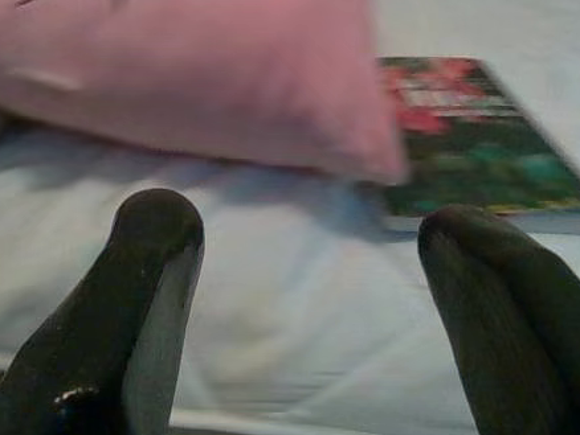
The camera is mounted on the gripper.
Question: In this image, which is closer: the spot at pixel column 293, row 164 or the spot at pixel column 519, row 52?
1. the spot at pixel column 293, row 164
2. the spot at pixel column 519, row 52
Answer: 1. the spot at pixel column 293, row 164

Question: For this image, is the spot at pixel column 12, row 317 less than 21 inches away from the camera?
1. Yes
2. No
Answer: 1. Yes

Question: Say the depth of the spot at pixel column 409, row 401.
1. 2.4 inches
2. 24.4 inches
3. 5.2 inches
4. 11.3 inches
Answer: 4. 11.3 inches

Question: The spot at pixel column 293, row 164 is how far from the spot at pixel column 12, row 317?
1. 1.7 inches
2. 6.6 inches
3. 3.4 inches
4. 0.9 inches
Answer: 2. 6.6 inches

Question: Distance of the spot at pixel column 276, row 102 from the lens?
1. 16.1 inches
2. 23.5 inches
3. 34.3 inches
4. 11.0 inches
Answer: 4. 11.0 inches

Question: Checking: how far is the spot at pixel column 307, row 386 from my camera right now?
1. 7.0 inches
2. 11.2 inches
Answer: 2. 11.2 inches

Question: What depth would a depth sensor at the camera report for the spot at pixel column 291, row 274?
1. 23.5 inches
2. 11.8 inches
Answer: 2. 11.8 inches

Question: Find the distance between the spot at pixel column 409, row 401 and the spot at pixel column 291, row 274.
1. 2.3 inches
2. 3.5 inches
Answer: 2. 3.5 inches

